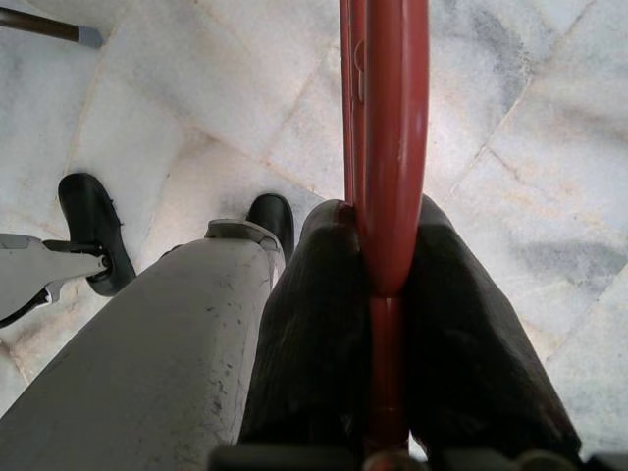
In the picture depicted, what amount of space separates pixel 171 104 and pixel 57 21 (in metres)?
0.177

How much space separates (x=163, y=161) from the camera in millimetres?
607

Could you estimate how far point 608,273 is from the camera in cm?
67.3

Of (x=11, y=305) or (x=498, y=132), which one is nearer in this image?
(x=11, y=305)

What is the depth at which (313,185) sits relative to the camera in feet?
2.049

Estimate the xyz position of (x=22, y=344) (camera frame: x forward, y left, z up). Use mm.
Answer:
(672, 497, -192)

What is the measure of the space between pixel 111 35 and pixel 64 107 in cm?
12.7

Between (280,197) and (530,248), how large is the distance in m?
0.422

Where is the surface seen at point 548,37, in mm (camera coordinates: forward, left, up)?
(608, -357, 297)

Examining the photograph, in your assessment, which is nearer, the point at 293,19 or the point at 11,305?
the point at 11,305

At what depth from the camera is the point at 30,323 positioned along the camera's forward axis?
669mm

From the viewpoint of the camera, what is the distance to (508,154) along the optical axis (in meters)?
0.634

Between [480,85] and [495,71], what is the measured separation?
31mm

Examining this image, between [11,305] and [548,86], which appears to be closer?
[11,305]

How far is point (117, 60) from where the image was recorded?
0.578 meters

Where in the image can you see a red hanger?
(388,147)

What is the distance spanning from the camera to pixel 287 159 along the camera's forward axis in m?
0.615

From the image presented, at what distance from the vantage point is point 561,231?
0.657 meters
